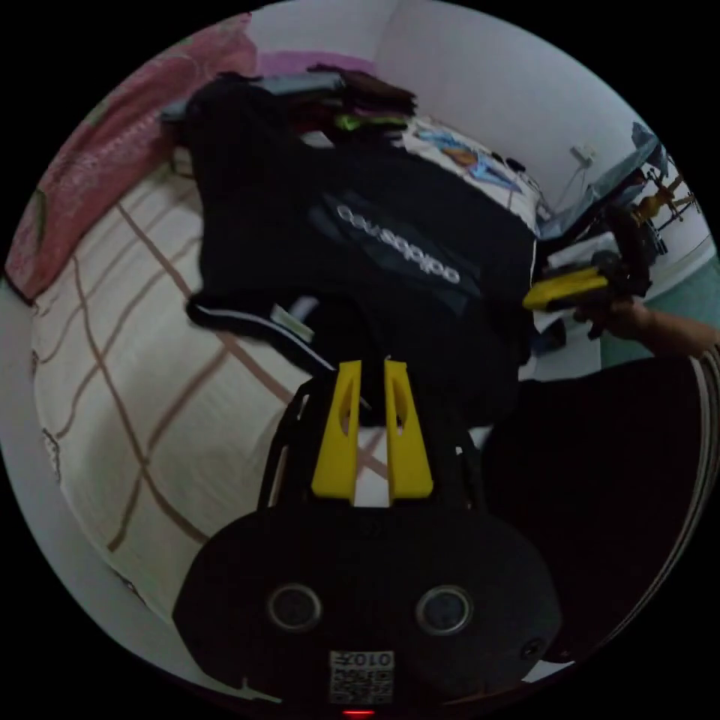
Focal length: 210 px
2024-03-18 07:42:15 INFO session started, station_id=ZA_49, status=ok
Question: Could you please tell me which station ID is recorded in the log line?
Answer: The station ID recorded is ZA_49.

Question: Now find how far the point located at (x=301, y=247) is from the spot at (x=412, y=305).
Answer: 20.1 centimeters

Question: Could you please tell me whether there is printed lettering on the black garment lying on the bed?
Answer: Yes, there is.

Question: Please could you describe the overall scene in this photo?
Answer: A fisheye view shows a dark garment spread out on a pale bed cover with brown lines, with a pile of folded fabric behind it and a pinkish-red cloth to the left. A black gripper with yellow jaws is in the foreground, and a hand on the right holds another black and yellow device. The walls behind are pale.

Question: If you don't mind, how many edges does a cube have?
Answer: Twelve edges.

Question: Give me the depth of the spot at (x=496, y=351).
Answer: 32.0 centimeters

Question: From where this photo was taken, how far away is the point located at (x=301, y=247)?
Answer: 30.2 centimeters

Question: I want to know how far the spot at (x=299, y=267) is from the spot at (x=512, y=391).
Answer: 40.3 centimeters

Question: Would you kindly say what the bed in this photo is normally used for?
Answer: Sleeping or resting.

